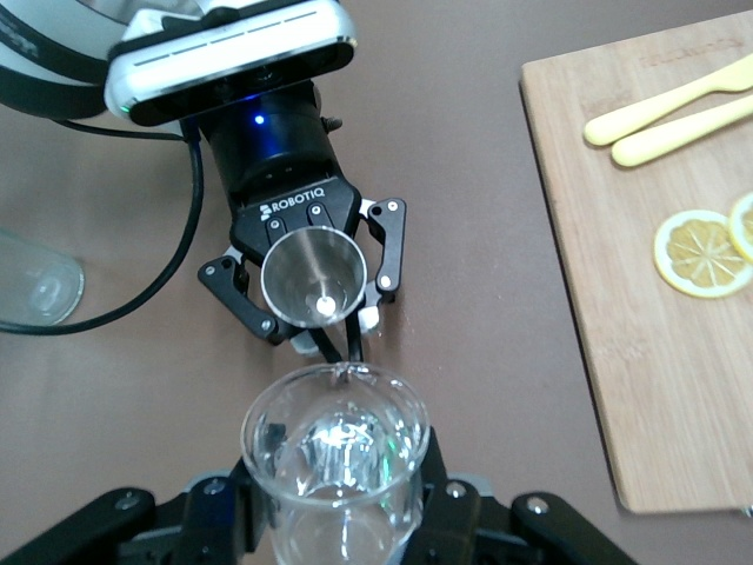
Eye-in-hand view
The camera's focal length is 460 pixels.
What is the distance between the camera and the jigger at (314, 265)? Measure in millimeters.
The camera is 225 mm from the jigger at (314, 265).
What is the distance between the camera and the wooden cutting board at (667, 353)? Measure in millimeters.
The camera is 279 mm from the wooden cutting board at (667, 353).
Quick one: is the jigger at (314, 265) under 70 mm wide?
Yes
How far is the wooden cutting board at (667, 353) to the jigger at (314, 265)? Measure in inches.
8.8 in
